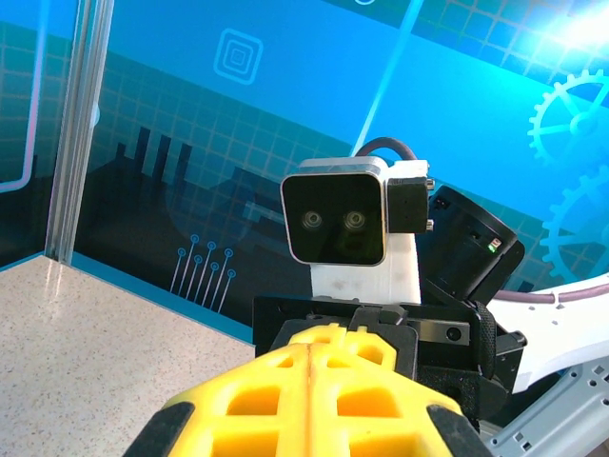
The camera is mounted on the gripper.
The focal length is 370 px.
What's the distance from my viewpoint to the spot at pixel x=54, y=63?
Approximately 613 millimetres
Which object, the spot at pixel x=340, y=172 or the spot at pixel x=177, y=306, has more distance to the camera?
The spot at pixel x=177, y=306
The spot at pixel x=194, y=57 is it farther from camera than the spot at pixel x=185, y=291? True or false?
False
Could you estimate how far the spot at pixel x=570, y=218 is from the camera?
Approximately 625 millimetres
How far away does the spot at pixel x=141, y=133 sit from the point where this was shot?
Approximately 696 millimetres
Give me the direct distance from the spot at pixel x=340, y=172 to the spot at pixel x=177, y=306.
Approximately 683 millimetres
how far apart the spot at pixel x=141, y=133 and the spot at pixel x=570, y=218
Approximately 782 millimetres
